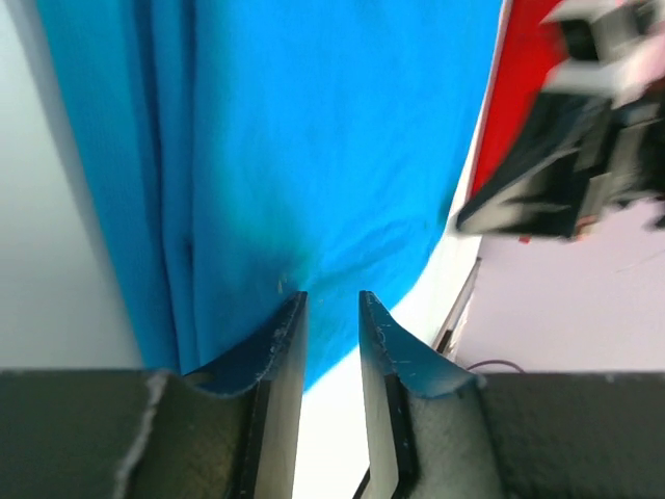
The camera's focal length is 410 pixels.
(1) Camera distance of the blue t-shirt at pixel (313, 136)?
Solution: 0.125 metres
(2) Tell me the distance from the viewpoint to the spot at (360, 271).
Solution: 0.193 metres
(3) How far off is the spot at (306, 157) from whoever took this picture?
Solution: 0.125 metres
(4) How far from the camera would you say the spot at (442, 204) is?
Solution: 0.290 metres
